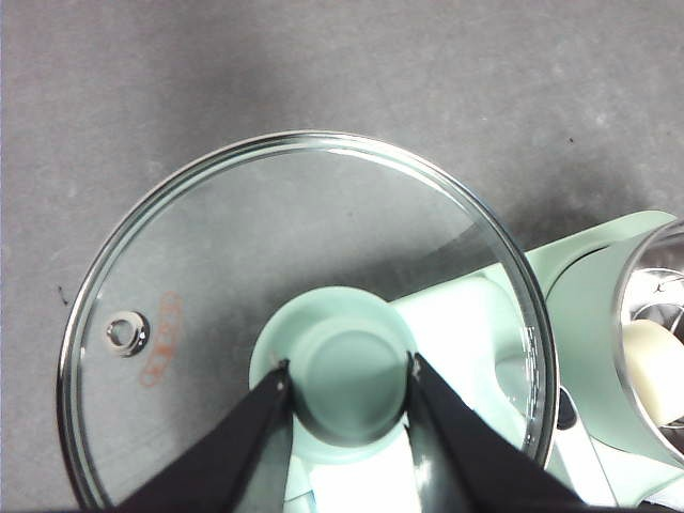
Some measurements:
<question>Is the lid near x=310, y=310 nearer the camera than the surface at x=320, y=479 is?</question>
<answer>Yes.</answer>
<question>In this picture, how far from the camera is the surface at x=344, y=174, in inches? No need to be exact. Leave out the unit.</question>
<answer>16</answer>
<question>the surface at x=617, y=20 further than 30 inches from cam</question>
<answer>No.</answer>
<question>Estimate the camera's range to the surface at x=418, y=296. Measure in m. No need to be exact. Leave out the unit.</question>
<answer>0.32</answer>
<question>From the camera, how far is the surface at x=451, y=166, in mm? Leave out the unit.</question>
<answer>436</answer>
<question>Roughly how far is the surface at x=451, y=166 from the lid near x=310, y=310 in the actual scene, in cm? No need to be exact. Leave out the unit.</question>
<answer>34</answer>
